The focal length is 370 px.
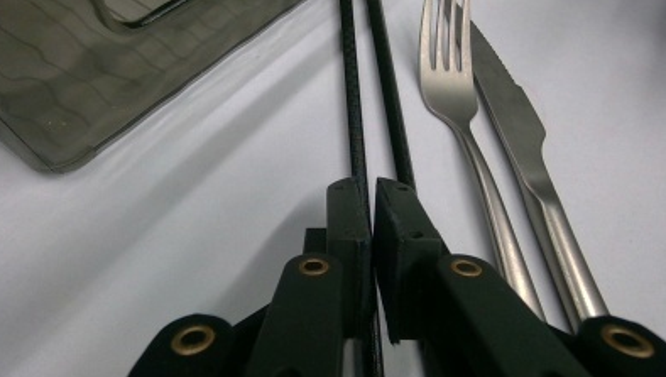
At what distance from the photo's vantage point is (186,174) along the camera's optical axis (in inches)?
4.48

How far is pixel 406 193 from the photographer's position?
3.45 inches

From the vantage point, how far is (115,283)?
0.096 m

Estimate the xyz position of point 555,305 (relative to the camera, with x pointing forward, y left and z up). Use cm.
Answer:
(11.0, -6.7, -3.5)

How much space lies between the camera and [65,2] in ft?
0.260

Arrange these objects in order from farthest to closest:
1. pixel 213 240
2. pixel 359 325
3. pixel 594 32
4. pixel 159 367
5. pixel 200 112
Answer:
pixel 594 32
pixel 200 112
pixel 213 240
pixel 359 325
pixel 159 367

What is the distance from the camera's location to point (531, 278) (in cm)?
11.3

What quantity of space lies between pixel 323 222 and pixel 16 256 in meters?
0.083

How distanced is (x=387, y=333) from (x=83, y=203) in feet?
0.301

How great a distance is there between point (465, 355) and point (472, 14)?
0.567 ft

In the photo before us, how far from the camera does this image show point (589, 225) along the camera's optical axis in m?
0.127

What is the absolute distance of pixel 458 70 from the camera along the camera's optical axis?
0.505 feet

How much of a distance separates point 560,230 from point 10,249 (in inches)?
6.31

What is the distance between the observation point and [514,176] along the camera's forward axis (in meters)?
0.131

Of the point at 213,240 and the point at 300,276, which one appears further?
the point at 213,240

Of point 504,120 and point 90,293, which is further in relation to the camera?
point 504,120

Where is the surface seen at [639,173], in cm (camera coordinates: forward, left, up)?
(14.3, -12.1, 0.6)

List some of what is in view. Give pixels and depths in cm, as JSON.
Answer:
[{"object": "fork", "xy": [453, 92], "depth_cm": 14.6}, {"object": "knife", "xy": [516, 127], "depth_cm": 14.0}]
